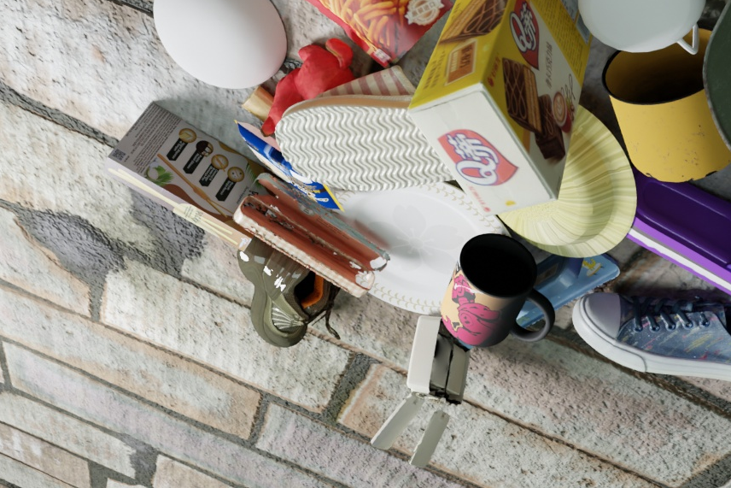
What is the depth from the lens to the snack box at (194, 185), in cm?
93.2
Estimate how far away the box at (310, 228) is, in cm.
90.8
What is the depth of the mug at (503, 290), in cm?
83.7
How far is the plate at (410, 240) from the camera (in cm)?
91.0
